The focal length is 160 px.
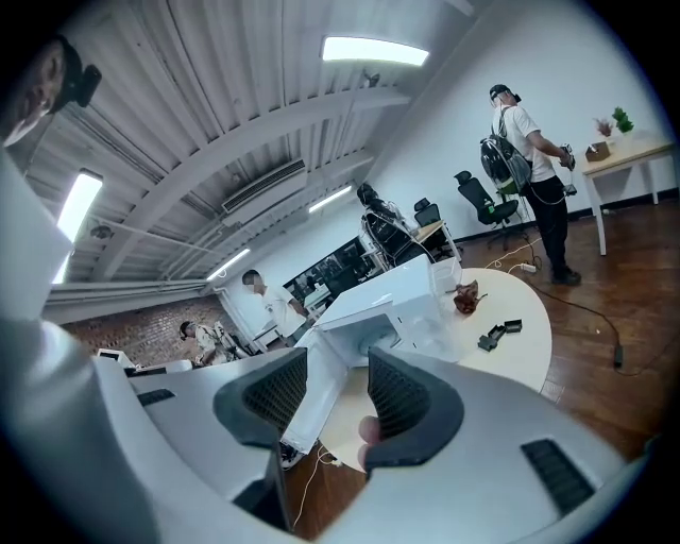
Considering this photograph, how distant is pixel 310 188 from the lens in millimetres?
3221

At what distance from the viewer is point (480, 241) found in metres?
2.293

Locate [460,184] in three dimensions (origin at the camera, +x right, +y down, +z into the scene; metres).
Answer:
(1.843, -1.268, 1.879)

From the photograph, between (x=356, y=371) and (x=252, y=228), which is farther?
(x=252, y=228)

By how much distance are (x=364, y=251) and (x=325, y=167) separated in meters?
2.717

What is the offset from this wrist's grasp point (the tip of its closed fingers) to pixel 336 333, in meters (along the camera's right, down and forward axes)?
(0.003, 0.218, 0.545)

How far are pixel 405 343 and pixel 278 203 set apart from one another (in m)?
3.271

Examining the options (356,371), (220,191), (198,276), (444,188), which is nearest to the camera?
(356,371)

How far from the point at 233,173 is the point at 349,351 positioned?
263.9 centimetres

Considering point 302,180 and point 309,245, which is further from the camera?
point 309,245

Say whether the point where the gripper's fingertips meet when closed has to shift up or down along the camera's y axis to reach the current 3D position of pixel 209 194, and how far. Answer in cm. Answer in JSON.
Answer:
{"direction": "up", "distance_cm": 116.3}

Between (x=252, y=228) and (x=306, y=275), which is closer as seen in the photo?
(x=252, y=228)

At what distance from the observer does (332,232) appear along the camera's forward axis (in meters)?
4.697

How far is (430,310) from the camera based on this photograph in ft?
1.093

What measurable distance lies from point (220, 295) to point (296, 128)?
15.922 feet

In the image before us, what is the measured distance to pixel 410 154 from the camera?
8.408 ft

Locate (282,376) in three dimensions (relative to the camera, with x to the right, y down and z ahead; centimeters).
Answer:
(-2.8, 5.6, 7.1)

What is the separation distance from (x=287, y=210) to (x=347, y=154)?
2.095 m

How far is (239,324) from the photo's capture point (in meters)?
4.302

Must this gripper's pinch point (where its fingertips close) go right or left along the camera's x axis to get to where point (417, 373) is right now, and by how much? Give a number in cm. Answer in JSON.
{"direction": "right", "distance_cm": 4.2}

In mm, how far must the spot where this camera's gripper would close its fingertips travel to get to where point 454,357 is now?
448

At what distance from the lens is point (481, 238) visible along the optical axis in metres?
2.343

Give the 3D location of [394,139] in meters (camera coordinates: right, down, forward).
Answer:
(1.150, -2.587, 2.587)

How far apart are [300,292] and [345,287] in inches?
102.43

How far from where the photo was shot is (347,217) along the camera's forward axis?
480.6cm

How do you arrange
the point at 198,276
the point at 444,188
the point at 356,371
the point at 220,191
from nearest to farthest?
the point at 356,371 → the point at 220,191 → the point at 444,188 → the point at 198,276

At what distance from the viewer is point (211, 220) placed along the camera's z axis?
2.308 meters
